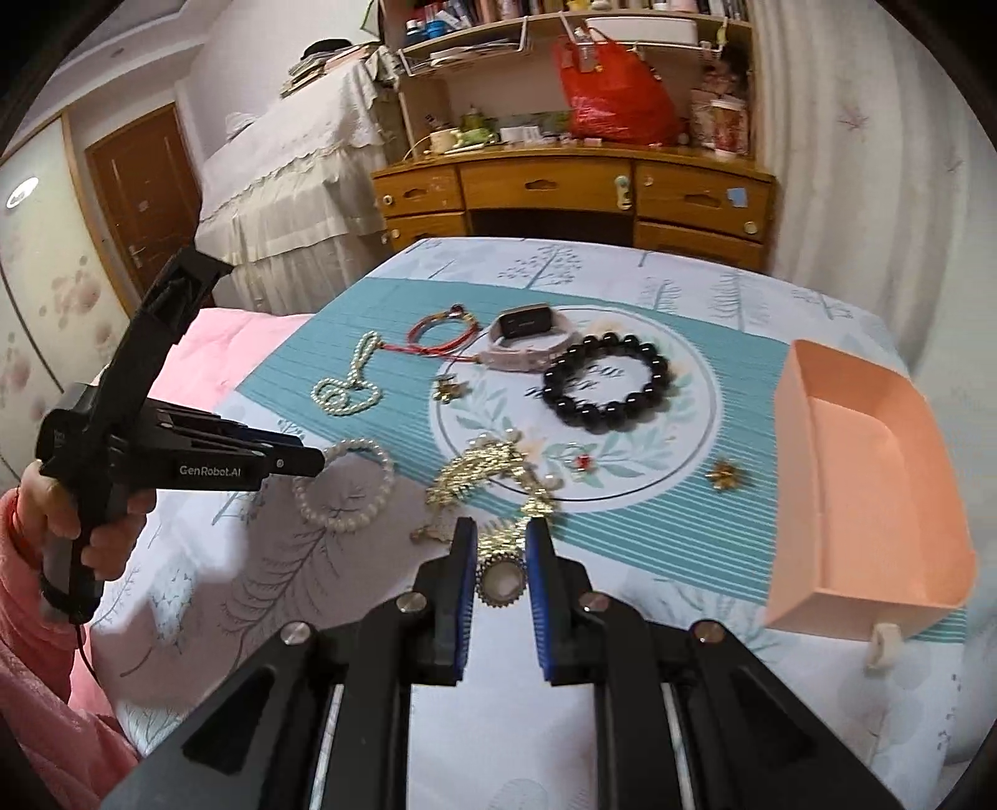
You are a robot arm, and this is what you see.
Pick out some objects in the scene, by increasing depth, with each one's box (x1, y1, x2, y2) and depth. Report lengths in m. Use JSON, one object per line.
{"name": "red gem ring", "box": [568, 443, 597, 480], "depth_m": 0.201}
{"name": "white pearl bracelet", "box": [292, 439, 395, 534], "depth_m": 0.202}
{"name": "black bead bracelet", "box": [541, 332, 670, 432], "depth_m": 0.216}
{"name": "pearl necklace", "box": [311, 331, 383, 416], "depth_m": 0.289}
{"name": "red string bracelet", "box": [380, 304, 481, 363], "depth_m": 0.332}
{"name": "wooden desk", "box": [373, 146, 775, 272], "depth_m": 0.700}

